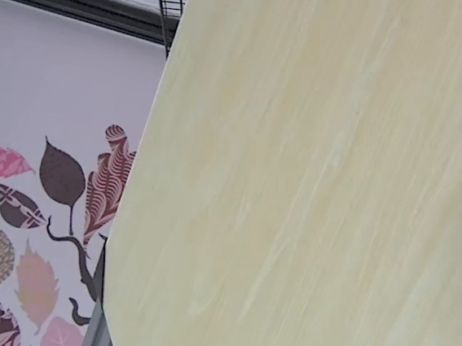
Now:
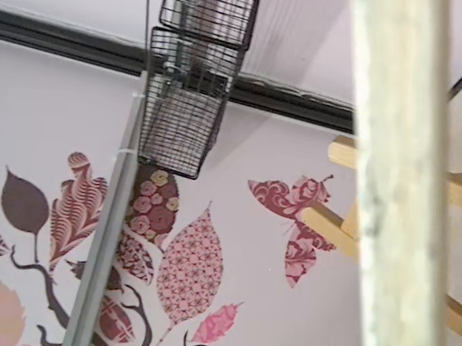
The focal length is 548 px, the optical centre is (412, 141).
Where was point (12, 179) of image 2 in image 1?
[51, 150]
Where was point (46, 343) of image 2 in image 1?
[77, 316]
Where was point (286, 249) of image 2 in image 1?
hidden
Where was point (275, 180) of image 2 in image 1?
hidden
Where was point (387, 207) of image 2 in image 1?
moved
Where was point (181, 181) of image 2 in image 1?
hidden
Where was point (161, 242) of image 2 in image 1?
hidden
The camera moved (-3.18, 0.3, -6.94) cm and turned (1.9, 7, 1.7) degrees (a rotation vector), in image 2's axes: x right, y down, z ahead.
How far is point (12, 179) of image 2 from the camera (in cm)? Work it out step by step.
Same point in image 1: (51, 150)
Lens distortion: small
With the camera's turn undone = (51, 150) rotated by (-1.9, -7, -1.7) degrees = (-54, 183)
Parallax in x = -54 - 12 = -66 px
Pixels from centre = -54 - 412 = -466 px
Depth = (focal length · move right - pixels from centre · move ahead) / parallax = (548 · (-3.18) - (-466) · (-6.94)) / (-66) = (-1742.64 - 3234.04) / (-66) = -4976.68 / (-66) = 75.4 cm
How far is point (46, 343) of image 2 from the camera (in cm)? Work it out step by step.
Same point in image 1: (77, 316)
Lens distortion: small, but non-square pixels can throw off triangulation
Depth by eye ≈ 70.5 cm
